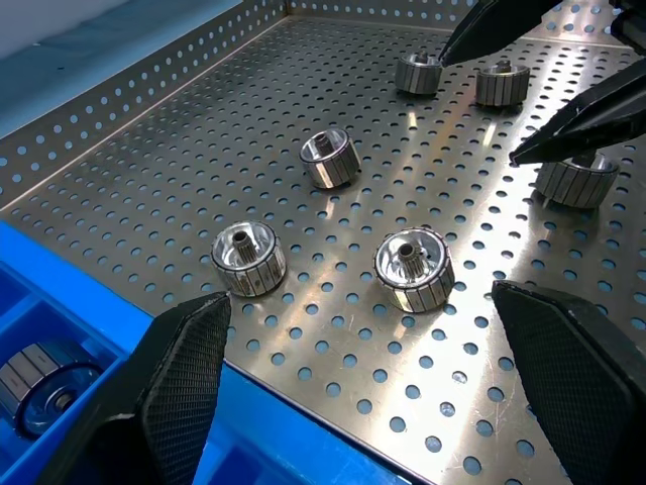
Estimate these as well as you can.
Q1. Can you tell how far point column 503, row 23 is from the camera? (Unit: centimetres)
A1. 19.3 centimetres.

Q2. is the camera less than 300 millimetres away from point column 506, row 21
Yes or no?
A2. Yes.

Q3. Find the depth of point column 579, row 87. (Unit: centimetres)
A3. The camera is 31.1 centimetres from point column 579, row 87.

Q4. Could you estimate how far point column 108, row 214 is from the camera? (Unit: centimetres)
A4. Roughly 27.6 centimetres from the viewpoint.

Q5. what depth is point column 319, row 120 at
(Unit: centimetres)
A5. It's 31.6 centimetres away.

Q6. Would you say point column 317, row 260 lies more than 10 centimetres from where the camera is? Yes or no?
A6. Yes.

